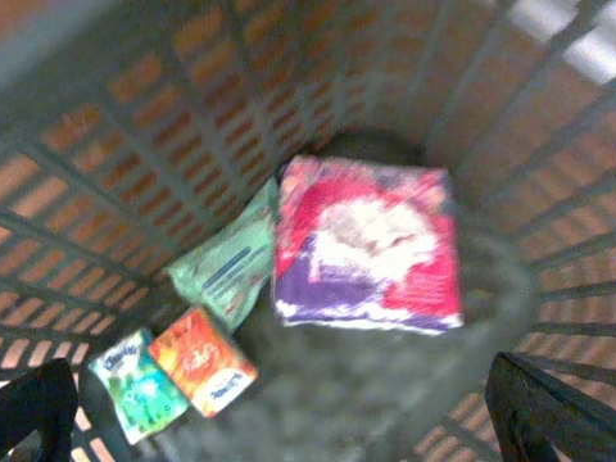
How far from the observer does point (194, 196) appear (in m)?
0.293

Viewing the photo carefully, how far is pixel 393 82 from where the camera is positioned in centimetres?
32.1

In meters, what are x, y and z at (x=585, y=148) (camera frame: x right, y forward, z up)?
(0.156, 0.242, 0.047)

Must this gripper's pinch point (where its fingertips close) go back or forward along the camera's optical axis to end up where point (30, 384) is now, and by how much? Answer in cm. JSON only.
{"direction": "back", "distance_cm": 1.9}

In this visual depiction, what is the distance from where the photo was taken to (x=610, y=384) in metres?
0.226

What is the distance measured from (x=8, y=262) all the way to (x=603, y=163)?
0.329m

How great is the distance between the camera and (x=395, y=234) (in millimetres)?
307

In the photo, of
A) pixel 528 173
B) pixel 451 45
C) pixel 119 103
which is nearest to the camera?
pixel 119 103

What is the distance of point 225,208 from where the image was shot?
33.5cm

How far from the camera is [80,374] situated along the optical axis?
0.330 m

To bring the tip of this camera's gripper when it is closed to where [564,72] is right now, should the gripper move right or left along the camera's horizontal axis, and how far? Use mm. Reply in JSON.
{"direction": "right", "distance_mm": 139}

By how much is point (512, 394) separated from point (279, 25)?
207 millimetres

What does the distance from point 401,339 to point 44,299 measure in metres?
0.266

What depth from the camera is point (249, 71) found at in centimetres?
23.5

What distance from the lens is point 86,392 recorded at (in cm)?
32.8

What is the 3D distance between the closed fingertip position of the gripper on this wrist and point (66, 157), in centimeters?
15.7

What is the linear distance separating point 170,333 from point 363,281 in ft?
0.508

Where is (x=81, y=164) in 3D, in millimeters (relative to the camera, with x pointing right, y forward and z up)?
(-111, 198, 32)

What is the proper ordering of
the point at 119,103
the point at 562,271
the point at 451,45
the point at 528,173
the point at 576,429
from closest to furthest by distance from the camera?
the point at 576,429
the point at 119,103
the point at 451,45
the point at 528,173
the point at 562,271

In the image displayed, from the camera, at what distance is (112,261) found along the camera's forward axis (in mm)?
279

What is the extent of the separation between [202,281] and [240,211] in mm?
69

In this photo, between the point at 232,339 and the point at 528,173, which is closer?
the point at 528,173

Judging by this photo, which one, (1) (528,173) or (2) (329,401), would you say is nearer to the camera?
(1) (528,173)

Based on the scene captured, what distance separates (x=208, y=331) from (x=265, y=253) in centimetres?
7.5

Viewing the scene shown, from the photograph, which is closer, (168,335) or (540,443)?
(540,443)

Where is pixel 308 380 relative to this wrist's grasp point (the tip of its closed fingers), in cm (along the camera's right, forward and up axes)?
(0.6, 24.8, -8.9)

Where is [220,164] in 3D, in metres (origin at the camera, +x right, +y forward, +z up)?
(-0.061, 0.285, 0.046)
